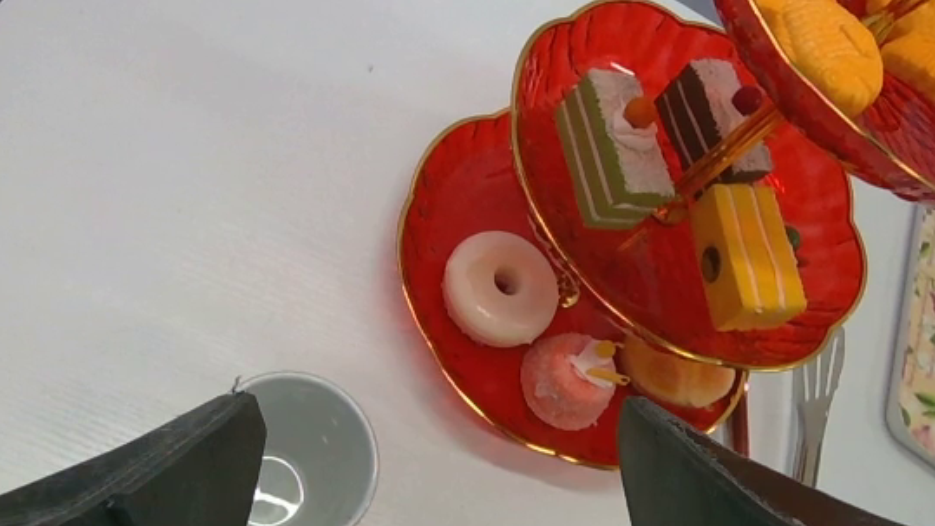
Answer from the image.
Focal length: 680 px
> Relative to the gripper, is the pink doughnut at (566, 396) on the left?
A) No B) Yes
A) No
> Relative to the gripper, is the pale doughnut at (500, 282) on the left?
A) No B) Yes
A) No
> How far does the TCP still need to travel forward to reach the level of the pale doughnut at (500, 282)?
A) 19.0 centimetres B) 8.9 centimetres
A) 19.0 centimetres
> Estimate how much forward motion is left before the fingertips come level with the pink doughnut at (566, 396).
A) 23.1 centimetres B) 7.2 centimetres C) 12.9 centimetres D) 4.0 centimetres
C) 12.9 centimetres
